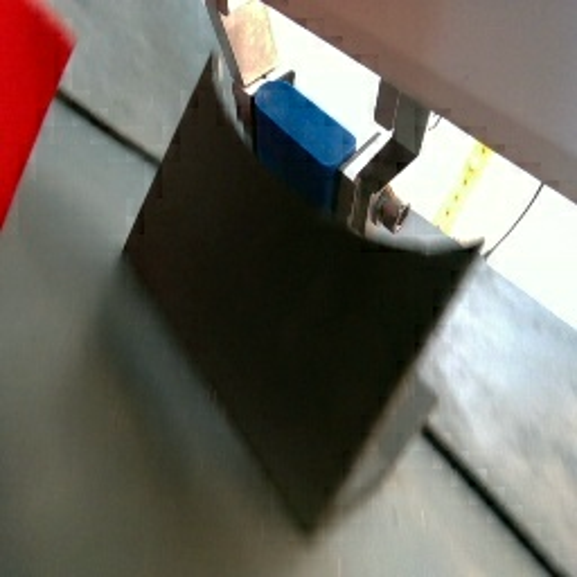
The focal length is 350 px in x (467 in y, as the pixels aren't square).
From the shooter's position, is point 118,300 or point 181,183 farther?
point 181,183

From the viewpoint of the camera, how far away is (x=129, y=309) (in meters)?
0.12

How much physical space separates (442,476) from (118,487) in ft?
0.75

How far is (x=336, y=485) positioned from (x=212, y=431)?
37mm

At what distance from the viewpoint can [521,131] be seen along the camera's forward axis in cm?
6.1

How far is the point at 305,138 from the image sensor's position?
11.3 centimetres

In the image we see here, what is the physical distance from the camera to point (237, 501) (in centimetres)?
8.7

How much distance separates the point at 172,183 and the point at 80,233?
0.128 ft

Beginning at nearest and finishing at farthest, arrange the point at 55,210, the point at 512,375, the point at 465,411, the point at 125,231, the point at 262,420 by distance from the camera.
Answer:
1. the point at 262,420
2. the point at 55,210
3. the point at 125,231
4. the point at 465,411
5. the point at 512,375

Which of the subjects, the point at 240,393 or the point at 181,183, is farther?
the point at 181,183

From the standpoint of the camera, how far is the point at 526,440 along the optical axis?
28.3 cm

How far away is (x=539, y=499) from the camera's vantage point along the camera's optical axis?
0.26 m

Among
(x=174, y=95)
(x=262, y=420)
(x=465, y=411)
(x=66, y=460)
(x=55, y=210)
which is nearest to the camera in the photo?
(x=66, y=460)

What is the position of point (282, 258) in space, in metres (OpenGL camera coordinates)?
(0.000, 0.008, -0.113)

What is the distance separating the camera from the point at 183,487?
0.08 metres

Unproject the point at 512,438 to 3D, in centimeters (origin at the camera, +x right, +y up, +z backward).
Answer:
(18.7, -9.0, -28.4)

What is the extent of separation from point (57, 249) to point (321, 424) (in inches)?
3.80

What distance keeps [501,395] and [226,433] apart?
0.29 m

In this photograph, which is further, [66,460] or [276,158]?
[276,158]

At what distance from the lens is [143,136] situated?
360 millimetres

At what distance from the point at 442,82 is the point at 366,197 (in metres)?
0.04

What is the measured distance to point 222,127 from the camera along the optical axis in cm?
13.6

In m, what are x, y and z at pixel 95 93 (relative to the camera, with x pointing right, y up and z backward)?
(-0.169, 0.135, -0.318)
